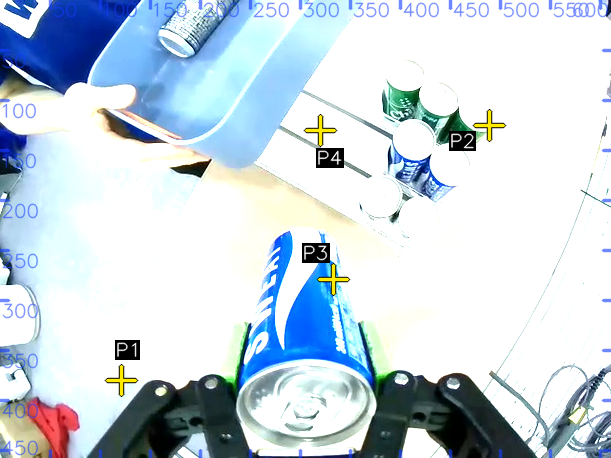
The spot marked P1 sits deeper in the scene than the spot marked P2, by 119.4 cm.
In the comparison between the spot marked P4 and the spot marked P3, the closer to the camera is the spot marked P3.
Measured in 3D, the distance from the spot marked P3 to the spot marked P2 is 34.0 cm.
